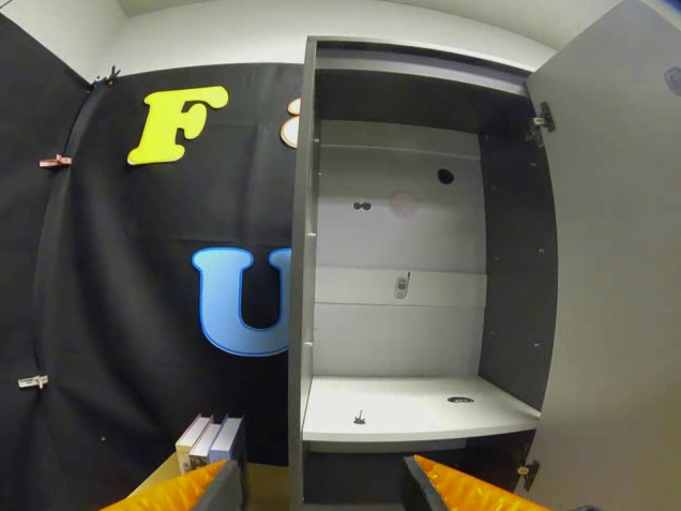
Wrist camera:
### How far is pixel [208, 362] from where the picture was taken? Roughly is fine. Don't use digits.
Seventy-seven centimetres.

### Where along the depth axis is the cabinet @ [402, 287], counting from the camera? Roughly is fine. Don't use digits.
Sixty-eight centimetres.

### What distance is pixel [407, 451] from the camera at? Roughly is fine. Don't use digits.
Sixty-two centimetres.

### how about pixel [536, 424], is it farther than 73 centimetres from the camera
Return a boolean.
False

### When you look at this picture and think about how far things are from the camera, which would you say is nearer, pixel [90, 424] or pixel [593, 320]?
Pixel [593, 320].

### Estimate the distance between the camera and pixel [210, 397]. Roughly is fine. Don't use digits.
Seventy-six centimetres.

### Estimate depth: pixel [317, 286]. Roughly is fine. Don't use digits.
Sixty-seven centimetres.

